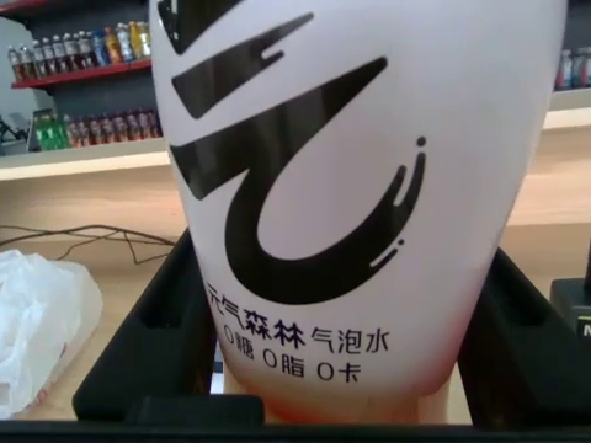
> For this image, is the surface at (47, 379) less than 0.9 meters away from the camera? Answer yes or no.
yes
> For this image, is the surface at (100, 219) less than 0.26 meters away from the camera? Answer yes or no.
no
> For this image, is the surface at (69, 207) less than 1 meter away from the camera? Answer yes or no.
yes
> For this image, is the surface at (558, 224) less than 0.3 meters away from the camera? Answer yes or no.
no
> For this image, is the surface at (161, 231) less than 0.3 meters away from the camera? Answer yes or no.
no
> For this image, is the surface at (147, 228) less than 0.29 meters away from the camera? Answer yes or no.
no
